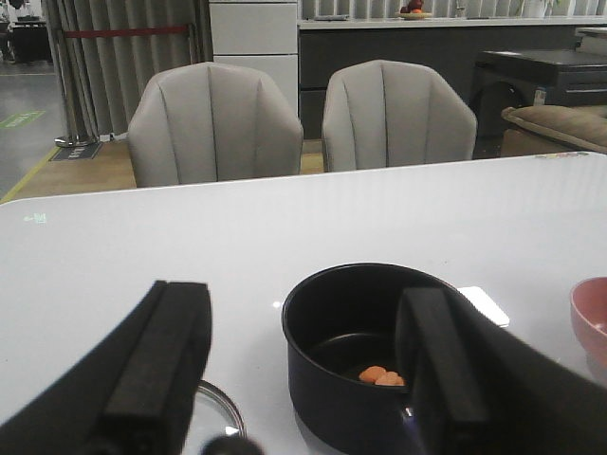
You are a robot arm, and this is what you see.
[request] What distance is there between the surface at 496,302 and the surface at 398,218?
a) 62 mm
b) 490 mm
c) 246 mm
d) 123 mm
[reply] c
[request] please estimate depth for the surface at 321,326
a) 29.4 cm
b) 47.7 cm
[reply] b
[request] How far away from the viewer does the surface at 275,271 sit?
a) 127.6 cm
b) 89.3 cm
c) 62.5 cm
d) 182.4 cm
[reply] c
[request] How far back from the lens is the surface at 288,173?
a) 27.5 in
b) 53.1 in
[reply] b
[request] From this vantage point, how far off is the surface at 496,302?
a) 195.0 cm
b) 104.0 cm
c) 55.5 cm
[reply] c
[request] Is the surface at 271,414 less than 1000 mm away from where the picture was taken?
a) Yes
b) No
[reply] a
